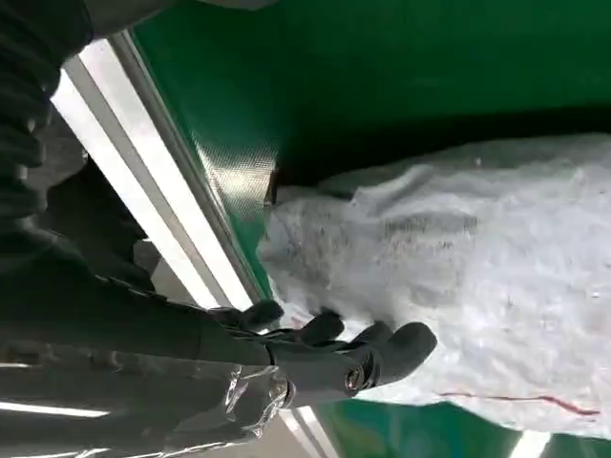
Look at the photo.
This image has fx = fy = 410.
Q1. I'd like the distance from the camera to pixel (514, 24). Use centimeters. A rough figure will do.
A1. The camera sees pixel (514, 24) at a depth of 20 cm.

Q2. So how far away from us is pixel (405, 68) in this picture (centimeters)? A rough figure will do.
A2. Looking through the camera, pixel (405, 68) is about 23 cm away.

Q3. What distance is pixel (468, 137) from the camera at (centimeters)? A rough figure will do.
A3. The distance between the lens and pixel (468, 137) is 26 cm.

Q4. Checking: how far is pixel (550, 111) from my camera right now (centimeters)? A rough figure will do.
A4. Relative to the camera, pixel (550, 111) sits at a depth of 23 cm.

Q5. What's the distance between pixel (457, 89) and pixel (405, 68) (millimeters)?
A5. As the crow flies, pixel (457, 89) to pixel (405, 68) is 33 mm.

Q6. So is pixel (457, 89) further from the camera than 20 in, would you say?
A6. no

